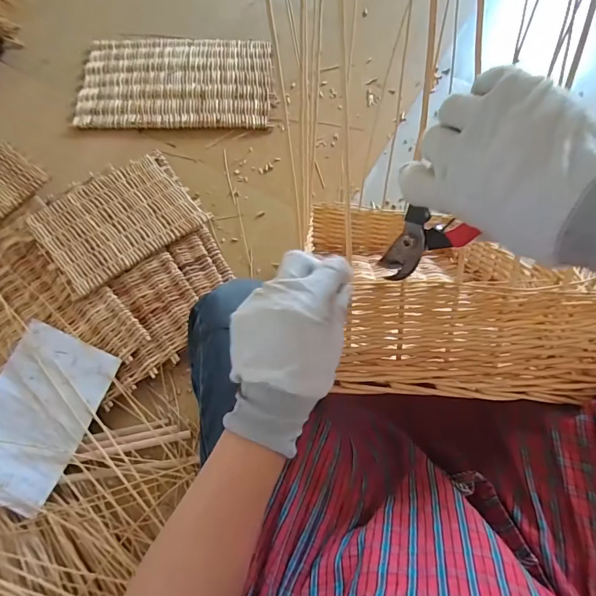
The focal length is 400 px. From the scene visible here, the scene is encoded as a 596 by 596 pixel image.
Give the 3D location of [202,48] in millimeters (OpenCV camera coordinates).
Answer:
(-266, -696, 1119)

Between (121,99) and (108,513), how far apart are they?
100.5 cm

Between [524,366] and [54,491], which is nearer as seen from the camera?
[524,366]

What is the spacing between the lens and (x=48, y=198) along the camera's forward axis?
937 mm

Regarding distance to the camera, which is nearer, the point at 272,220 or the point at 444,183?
the point at 444,183

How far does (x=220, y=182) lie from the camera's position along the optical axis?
40.01 inches

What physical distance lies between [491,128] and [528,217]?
0.187ft

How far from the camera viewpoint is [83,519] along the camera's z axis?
29.15 inches

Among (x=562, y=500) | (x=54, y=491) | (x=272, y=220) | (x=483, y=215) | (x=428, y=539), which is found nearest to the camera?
(x=483, y=215)

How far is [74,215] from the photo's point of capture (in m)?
0.89

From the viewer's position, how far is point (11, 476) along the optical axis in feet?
2.44

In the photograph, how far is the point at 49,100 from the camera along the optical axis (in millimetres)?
1234

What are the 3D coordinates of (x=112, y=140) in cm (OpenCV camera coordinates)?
(-48.1, -40.8, 103.6)

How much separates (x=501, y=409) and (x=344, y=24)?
3.665 ft

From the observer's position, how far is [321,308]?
30.9cm

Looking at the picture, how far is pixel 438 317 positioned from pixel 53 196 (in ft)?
3.04

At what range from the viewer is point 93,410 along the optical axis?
30.45 inches

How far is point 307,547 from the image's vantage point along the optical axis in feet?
1.31

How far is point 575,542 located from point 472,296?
255 millimetres

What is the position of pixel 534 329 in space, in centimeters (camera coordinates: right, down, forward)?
(24.7, 3.2, 41.9)

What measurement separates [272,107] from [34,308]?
0.75 meters

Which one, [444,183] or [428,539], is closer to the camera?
[444,183]

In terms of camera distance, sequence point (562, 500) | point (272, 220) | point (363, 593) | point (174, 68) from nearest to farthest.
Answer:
point (363, 593)
point (562, 500)
point (272, 220)
point (174, 68)
